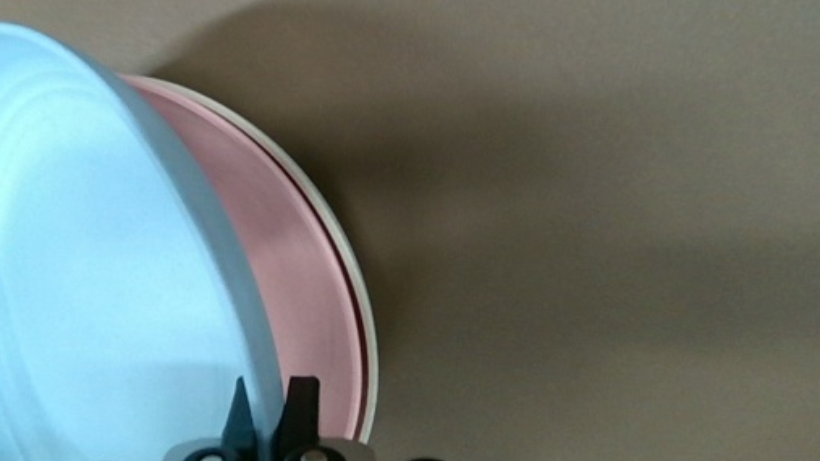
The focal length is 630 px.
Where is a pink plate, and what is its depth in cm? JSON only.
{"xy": [300, 279], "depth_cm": 20.2}
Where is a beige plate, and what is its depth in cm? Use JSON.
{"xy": [359, 295], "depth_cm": 20.0}
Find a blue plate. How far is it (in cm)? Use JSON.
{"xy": [57, 279], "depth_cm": 22.2}
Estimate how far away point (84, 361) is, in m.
0.222
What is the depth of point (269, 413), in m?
0.132
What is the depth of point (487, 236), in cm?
20.7
